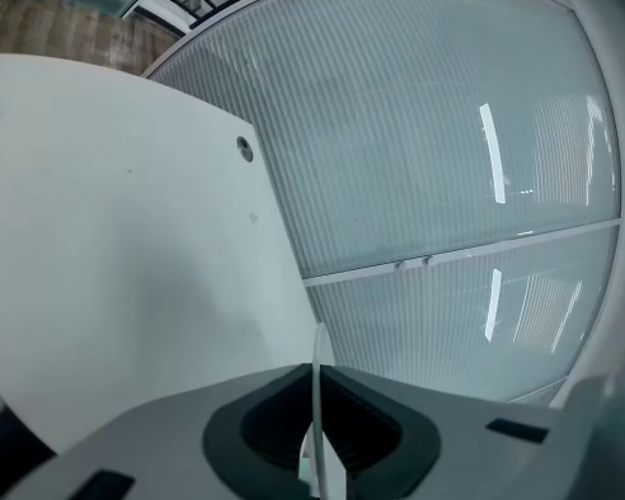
distance camera to the point at 455,168 (centimetres):
51.2
front-most of the point at 409,121, the point at 255,295:
point at 255,295
the point at 165,268 vs the point at 231,335 nearer:
point at 165,268
the point at 375,175 z-depth (centimetres):
57.3
the point at 427,173 distance from lens (centimetres):
53.7
